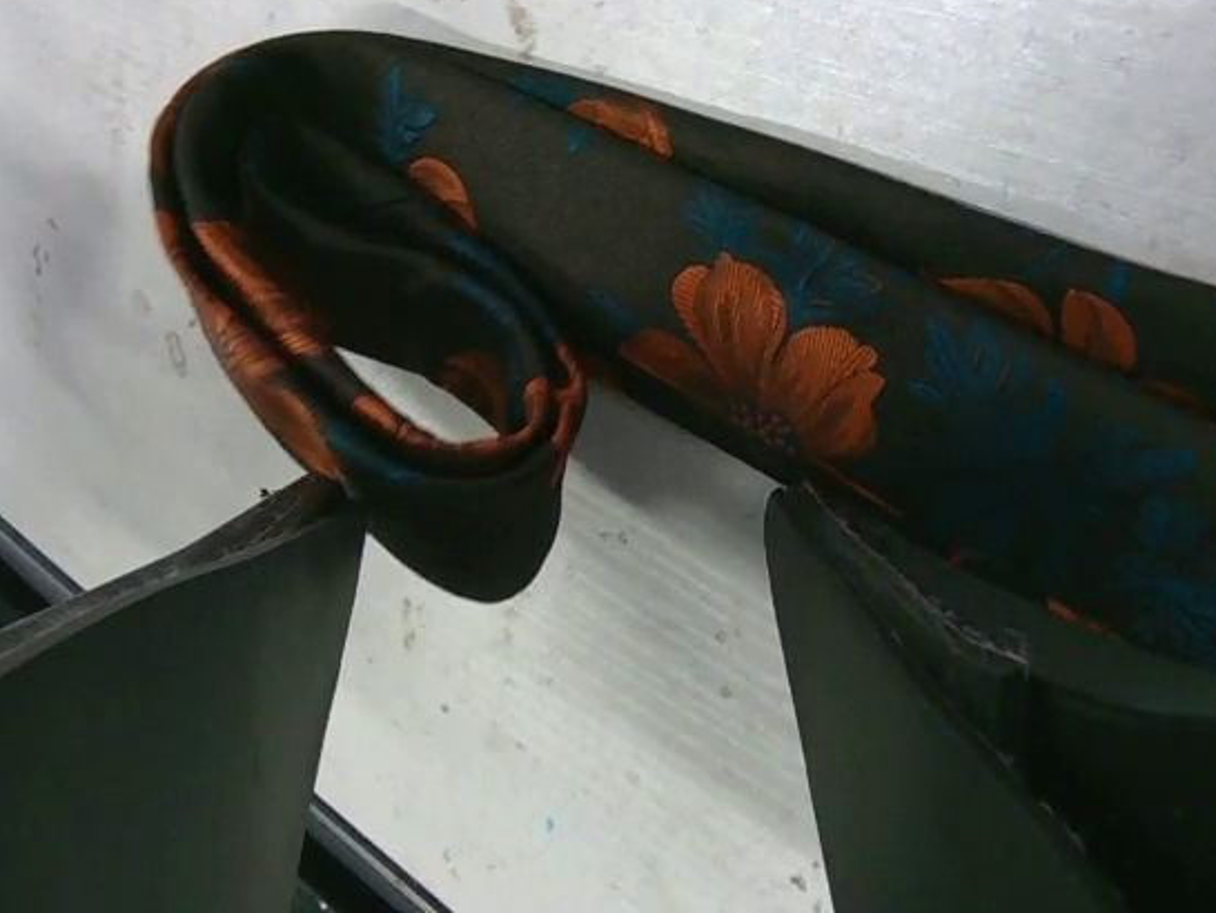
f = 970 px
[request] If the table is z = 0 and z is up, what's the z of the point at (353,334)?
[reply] Its height is 2.0 cm.
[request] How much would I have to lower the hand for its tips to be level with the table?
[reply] I'd estimate 2.5 cm.
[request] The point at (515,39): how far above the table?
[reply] Its height is 0.0 cm.
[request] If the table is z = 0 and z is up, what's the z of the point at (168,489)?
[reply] Its height is 0.0 cm.
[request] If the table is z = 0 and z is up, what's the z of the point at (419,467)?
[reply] It's 5.1 cm up.
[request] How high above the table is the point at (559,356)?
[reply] It's 1.7 cm up.
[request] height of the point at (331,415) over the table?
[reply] It's 5.4 cm up.
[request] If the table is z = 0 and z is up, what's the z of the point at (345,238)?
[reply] Its height is 2.3 cm.
